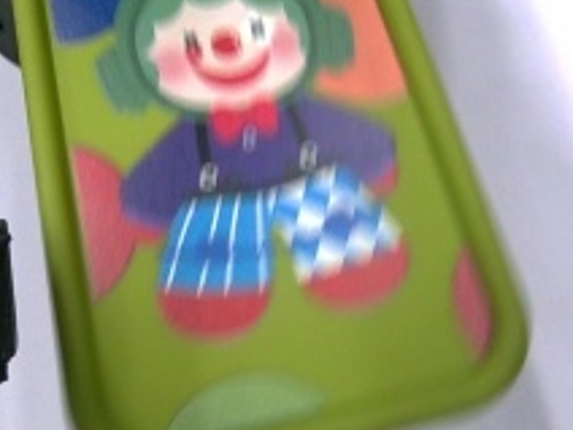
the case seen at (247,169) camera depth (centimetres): 12
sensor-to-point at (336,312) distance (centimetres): 11
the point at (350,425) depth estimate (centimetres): 10
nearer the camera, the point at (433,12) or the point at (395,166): point at (395,166)
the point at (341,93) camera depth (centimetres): 12
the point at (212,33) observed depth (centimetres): 12
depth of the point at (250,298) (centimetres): 11
